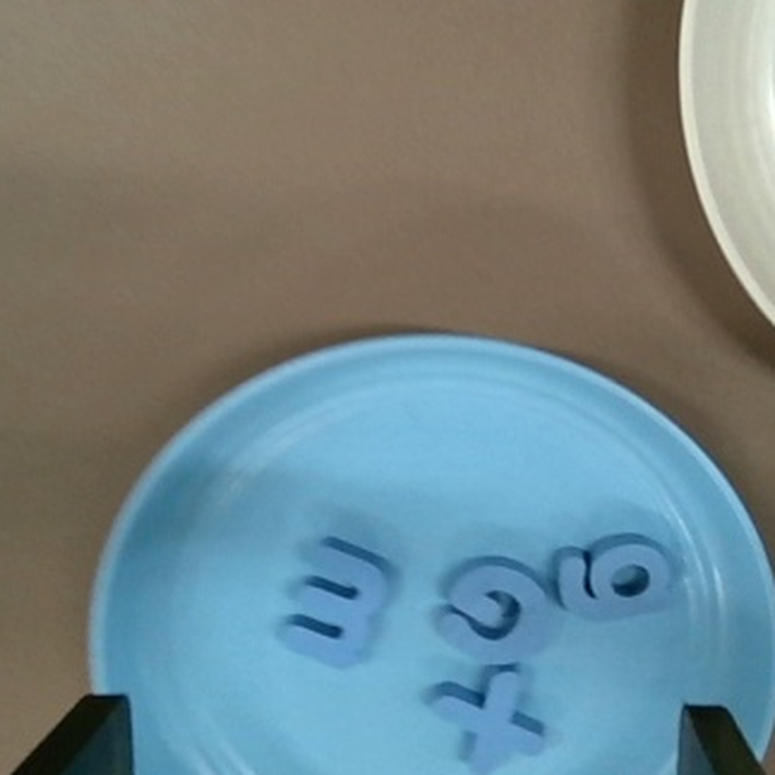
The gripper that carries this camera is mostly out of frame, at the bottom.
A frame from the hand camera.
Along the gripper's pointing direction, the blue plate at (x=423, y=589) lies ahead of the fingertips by 11.8 centimeters.
